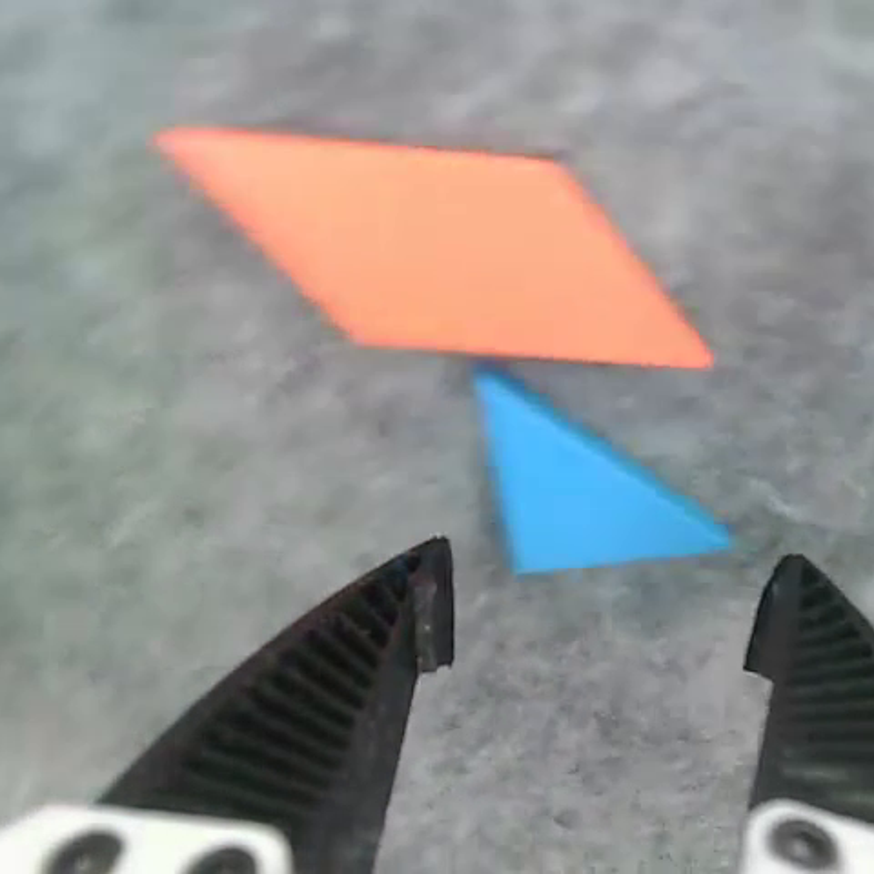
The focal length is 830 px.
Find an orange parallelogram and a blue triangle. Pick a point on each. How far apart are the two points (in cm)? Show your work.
Orange parallelogram: at (472, 254), depth ~ 11.5 cm
Blue triangle: at (581, 505), depth ~ 13.7 cm
Gap across the image ~ 4.1 cm
Depth gap = 13.7 - 11.5 = 2.2 cm
Distance = sqrt(gap across the image**2 + depth gap**2) = sqrt(4.1**2 + 2.2**2) = 4.7 cm
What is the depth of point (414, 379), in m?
0.13
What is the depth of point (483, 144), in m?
0.12
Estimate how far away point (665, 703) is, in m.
0.17
